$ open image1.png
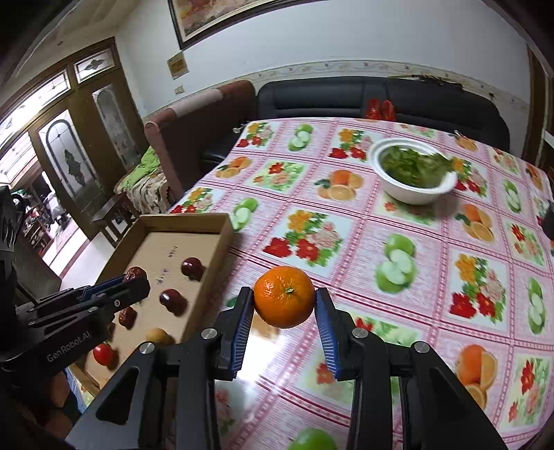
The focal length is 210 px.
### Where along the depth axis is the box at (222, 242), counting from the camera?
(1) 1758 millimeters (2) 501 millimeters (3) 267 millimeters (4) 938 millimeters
(3) 267 millimeters

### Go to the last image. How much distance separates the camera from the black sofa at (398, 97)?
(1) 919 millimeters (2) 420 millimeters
(1) 919 millimeters

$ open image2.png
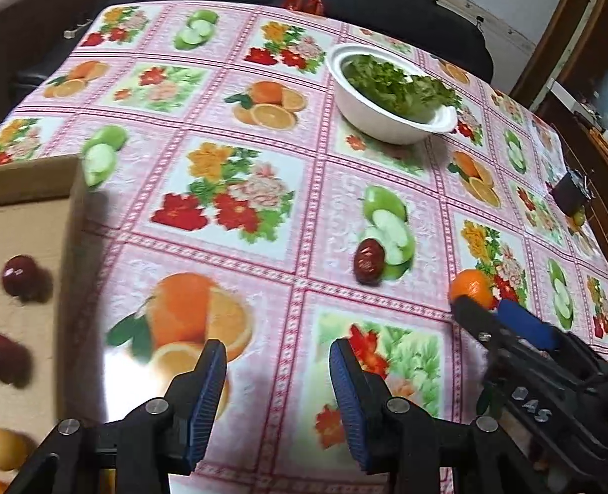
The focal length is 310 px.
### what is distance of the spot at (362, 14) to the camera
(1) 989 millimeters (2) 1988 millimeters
(1) 989 millimeters

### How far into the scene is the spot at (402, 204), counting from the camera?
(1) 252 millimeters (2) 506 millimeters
(1) 252 millimeters

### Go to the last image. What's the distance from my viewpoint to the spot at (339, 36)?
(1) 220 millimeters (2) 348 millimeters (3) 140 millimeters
(2) 348 millimeters

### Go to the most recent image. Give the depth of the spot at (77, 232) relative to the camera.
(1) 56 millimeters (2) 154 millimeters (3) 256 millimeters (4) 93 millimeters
(2) 154 millimeters

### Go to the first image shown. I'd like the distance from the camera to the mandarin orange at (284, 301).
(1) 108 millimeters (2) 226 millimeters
(1) 108 millimeters

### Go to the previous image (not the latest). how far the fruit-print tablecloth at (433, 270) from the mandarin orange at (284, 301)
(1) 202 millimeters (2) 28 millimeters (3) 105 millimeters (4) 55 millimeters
(1) 202 millimeters

